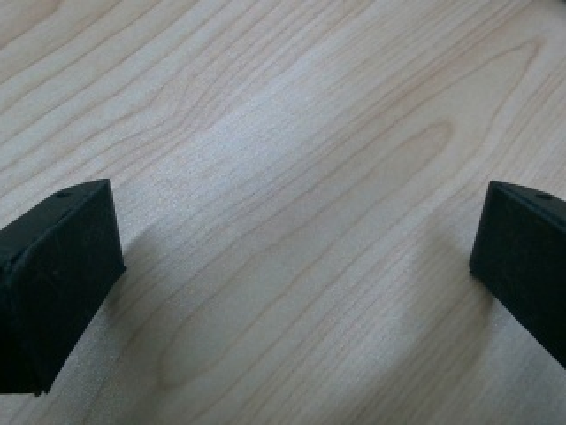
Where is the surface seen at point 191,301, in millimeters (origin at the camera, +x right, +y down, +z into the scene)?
(-22, 22, 92)

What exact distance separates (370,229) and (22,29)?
12.9cm

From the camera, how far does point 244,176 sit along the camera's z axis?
10.6 centimetres

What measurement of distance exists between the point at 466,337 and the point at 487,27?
0.103 m

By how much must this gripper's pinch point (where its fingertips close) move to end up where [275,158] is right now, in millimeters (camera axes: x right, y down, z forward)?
(-4, -11, 1)

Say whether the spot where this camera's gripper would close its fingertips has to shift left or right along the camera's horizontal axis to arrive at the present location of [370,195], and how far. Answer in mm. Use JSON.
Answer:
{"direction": "right", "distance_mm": 22}

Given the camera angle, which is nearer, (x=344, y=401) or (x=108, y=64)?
(x=344, y=401)

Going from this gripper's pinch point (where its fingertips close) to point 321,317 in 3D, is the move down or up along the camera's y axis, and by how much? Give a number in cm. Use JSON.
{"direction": "down", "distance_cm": 3.0}

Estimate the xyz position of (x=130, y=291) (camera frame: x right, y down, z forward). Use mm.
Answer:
(-37, 19, 93)

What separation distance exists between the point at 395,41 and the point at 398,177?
51 mm

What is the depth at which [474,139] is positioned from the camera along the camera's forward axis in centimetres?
11.3

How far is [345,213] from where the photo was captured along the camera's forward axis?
103mm

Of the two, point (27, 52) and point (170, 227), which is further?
point (27, 52)

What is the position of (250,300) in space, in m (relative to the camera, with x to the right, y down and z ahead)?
(-0.008, 0.021, 0.093)

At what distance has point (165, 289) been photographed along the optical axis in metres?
0.093

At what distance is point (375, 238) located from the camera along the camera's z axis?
0.100 m

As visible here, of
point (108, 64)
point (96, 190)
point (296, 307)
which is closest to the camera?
point (96, 190)

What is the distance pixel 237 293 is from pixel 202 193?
2.9 centimetres

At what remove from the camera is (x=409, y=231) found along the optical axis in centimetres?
10.1

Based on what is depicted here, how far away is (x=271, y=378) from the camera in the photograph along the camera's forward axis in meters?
0.086

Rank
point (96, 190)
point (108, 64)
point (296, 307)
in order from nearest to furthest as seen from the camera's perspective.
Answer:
point (96, 190) → point (296, 307) → point (108, 64)

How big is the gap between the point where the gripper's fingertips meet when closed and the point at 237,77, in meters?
0.042

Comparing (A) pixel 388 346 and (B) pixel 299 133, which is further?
(B) pixel 299 133

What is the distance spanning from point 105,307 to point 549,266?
9.3 cm

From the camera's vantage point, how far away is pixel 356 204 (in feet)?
0.340

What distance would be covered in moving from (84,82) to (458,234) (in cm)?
11.8

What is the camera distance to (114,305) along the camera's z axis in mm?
91
